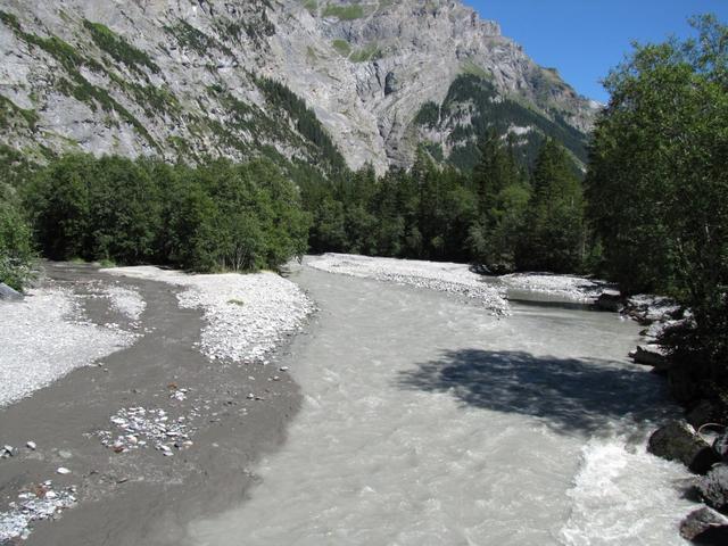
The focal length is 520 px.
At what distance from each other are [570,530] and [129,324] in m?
20.5

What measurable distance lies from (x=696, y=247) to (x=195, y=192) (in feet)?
146

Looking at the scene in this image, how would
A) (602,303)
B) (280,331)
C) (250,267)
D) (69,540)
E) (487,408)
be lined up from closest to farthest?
(69,540)
(487,408)
(280,331)
(602,303)
(250,267)

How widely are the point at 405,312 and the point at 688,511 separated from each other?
75.6 ft

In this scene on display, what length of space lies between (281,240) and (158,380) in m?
38.4

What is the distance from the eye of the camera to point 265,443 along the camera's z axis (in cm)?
1252

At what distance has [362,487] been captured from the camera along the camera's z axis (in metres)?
10.7

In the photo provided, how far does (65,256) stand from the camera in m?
60.0

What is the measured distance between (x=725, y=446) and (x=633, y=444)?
7.54 ft

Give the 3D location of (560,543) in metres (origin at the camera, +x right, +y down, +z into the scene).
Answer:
(3.46, 4.77, 9.12)

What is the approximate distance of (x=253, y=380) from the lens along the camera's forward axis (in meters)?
16.9

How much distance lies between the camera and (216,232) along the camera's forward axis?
4825cm

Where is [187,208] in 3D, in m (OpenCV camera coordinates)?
(-17.52, -6.36, 51.16)

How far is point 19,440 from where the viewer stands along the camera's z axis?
11273mm

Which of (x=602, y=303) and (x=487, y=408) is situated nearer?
(x=487, y=408)

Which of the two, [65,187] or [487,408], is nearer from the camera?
[487,408]

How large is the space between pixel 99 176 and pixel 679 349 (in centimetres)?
6023

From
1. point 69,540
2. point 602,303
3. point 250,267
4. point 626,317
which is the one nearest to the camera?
point 69,540

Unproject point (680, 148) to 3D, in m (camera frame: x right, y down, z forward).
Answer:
(9.38, -3.69, 15.29)

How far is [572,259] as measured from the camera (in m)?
68.9

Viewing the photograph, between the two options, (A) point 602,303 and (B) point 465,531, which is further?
(A) point 602,303

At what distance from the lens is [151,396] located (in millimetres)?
14633

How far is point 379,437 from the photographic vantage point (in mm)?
13234
